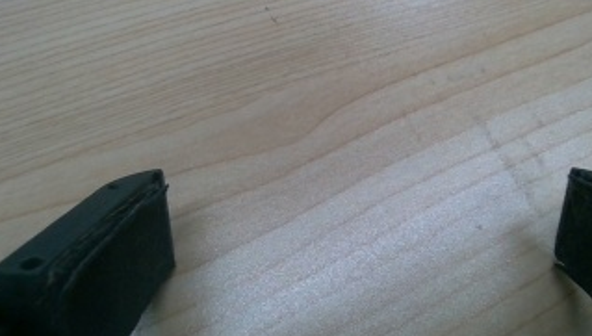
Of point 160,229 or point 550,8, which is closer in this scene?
point 160,229

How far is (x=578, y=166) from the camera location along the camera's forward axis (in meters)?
0.108

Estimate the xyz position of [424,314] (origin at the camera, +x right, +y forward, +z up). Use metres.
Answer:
(0.030, 0.093, -0.035)

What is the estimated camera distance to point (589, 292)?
77 mm

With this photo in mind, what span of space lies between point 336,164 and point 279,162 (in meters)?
0.016

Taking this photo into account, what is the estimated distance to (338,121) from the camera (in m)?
0.117

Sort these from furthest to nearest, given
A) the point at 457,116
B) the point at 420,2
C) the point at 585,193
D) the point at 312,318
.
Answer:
1. the point at 420,2
2. the point at 457,116
3. the point at 312,318
4. the point at 585,193

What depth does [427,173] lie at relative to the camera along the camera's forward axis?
109 millimetres

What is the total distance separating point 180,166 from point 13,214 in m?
0.044

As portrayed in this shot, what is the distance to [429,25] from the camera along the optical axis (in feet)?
0.433

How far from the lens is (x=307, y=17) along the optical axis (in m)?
0.135

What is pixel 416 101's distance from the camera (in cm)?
11.9

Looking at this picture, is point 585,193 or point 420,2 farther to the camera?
point 420,2

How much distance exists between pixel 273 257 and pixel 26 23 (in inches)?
4.56

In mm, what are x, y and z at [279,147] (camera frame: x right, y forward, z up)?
(-4, 114, 6)

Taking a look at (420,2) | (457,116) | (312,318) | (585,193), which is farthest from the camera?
(420,2)

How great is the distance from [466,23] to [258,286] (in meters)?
0.108

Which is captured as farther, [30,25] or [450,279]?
[30,25]

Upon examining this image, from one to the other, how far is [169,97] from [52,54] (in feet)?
0.141

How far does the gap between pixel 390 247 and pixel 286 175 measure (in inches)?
1.32

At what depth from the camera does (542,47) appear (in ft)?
0.414

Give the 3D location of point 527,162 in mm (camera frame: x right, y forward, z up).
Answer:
(65, 109, 2)

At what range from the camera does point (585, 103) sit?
0.382ft
